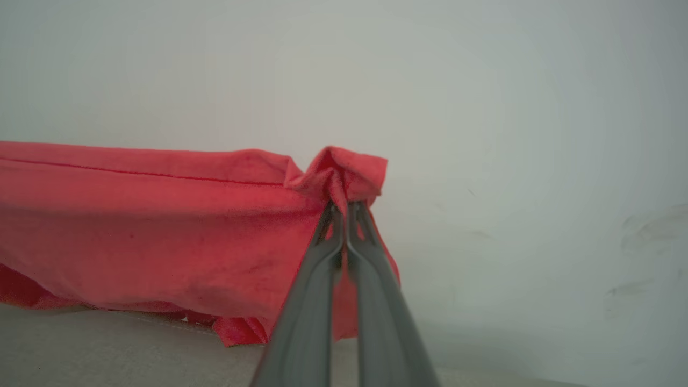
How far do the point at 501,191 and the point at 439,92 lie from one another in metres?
0.127

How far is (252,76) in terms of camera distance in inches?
9.85

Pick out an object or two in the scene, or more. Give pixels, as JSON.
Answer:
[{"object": "garment", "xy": [160, 226]}]

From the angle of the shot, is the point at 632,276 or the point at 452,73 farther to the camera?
the point at 632,276

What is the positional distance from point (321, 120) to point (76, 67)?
0.263m

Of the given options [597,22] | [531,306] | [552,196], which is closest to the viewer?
[597,22]

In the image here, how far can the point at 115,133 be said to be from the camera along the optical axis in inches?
11.33

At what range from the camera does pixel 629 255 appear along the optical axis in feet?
0.974

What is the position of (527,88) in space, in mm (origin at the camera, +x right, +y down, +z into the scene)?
(167, -92, 233)

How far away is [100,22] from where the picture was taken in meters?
0.240

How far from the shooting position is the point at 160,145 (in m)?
0.289

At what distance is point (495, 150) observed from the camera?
0.852ft

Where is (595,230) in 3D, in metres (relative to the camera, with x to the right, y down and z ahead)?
(0.289, 0.046, 0.287)

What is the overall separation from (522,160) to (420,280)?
0.610ft

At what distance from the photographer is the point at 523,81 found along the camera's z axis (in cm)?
23.0

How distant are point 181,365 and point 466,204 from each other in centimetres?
31.9

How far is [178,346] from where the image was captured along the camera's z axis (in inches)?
9.47

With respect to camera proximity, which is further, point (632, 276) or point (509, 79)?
point (632, 276)
